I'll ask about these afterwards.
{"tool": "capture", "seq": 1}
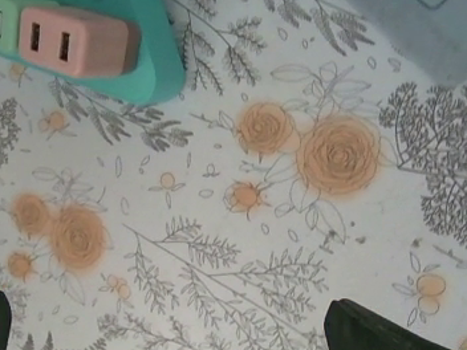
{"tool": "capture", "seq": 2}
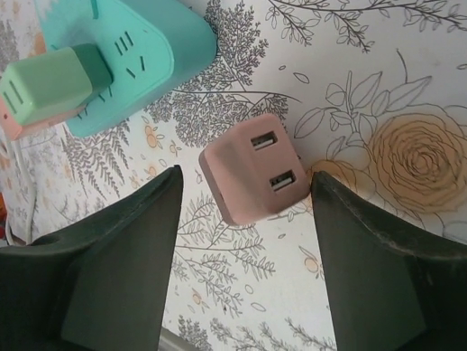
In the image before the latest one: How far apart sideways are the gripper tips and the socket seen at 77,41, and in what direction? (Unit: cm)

left 4.1

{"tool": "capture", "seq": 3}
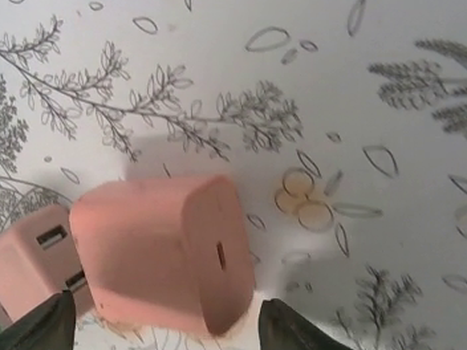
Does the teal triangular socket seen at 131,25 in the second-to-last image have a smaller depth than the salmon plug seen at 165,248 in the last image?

no

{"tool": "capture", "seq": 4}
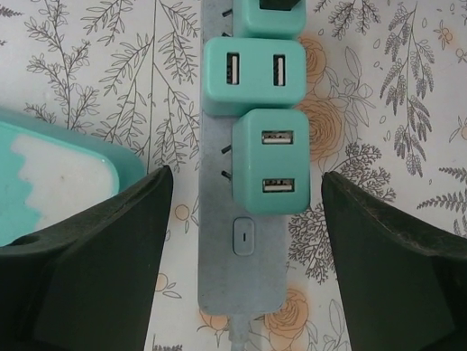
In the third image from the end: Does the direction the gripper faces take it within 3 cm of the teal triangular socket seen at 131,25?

no

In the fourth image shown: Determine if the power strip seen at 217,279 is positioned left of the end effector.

yes

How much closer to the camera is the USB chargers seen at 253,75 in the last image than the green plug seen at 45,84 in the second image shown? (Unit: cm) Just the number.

4.1

